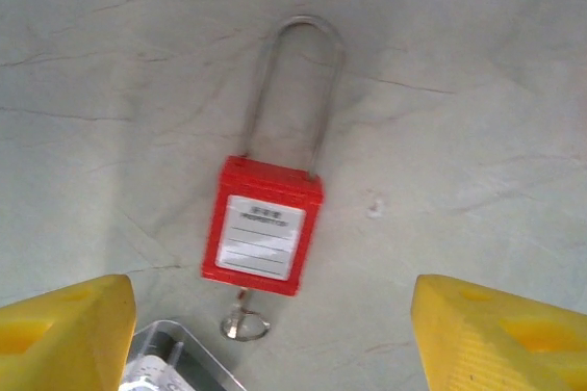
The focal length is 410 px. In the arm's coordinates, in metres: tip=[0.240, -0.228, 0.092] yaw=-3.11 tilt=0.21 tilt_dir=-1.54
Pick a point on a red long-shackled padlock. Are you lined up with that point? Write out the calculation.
Red long-shackled padlock: pixel (268, 203)
Spot straight below the gripper: (271, 203)
Offset right in the picture ~ -0.001 m
Offset up in the picture ~ 0.000 m
Picture right, in the arm's axes = (cos(yaw), sin(yaw)) = (cos(-3.11), sin(-3.11)) = (-1.000, -0.032)
Picture up, in the arm's axes = (-sin(yaw), cos(yaw)) = (0.032, -1.000)
Move = offset right * picture right + offset up * picture up = -0.001 * (-1.000, -0.032) + 0.000 * (0.032, -1.000) = (0.001, 0.000) m
Goal = tip + move = (0.240, -0.228) + (0.001, 0.000) = (0.241, -0.228) m
Distance to move = sqrt(0.001**2 + 0.000**2) = 0.001 m
Lined up (within 0.02 m)? 0.001 < 0.02, so yes
